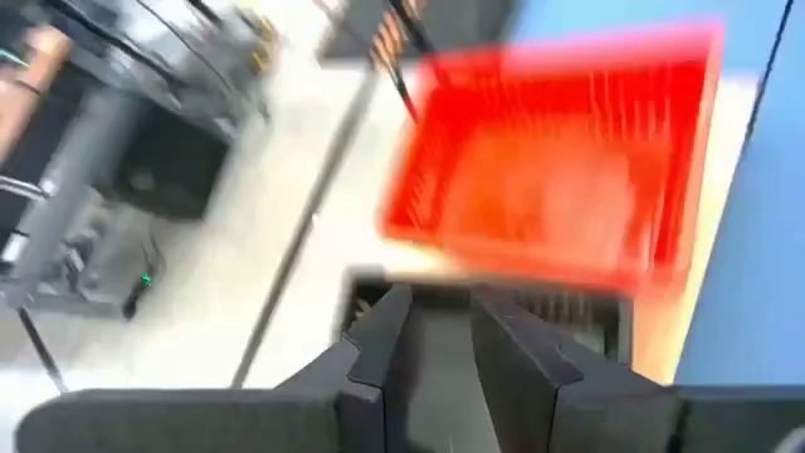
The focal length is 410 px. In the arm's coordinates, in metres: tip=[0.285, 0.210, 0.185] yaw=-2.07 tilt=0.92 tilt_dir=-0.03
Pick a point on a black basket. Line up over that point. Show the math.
Black basket: at (566, 307)
Where the gripper would land: (580, 370)
Error right in the picture ≈ 0.016 m (as if seen from straight overhead; perspective puts the point's pixel left of the landing spot)
Error up in the picture ≈ 0.015 m
Picture right, in the arm's axes = (cos(yaw), sin(yaw)) = (cos(-2.07), sin(-2.07)) = (-0.479, -0.878)
Picture up, in the arm's axes = (-sin(yaw), cos(yaw)) = (0.878, -0.479)
Move = error right × picture right + error up × picture up = 0.016 × (-0.479, -0.878) + 0.015 × (0.878, -0.479) = (0.006, -0.021) m
Target = tip + move = (0.285, 0.210) + (0.006, -0.021) = (0.291, 0.189) m
Distance to move = √(0.006² + (-0.021)²) = 0.022 m
Lined up already (within 0.02 m)? 0.022 ≥ 0.02, so no
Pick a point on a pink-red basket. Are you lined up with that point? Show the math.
Pink-red basket: at (555, 164)
Where the gripper would land: (580, 370)
Error right in the picture ≈ 0.017 m (as if seen from straight overhead; perspective puts the point's pixel left of the landing spot)
Error up in the picture ≈ 0.113 m
Picture right, in the arm's axes = (cos(yaw), sin(yaw)) = (cos(-2.07), sin(-2.07)) = (-0.479, -0.878)
Picture up, in the arm's axes = (-sin(yaw), cos(yaw)) = (0.878, -0.479)
Move = error right × picture right + error up × picture up = 0.017 × (-0.479, -0.878) + 0.113 × (0.878, -0.479) = (0.091, -0.069) m
Target = tip + move = (0.285, 0.210) + (0.091, -0.069) = (0.376, 0.141) m
Distance to move = √(0.091² + (-0.069)²) = 0.114 m
Lined up (within 0.02 m)? 0.114 ≥ 0.02, so no
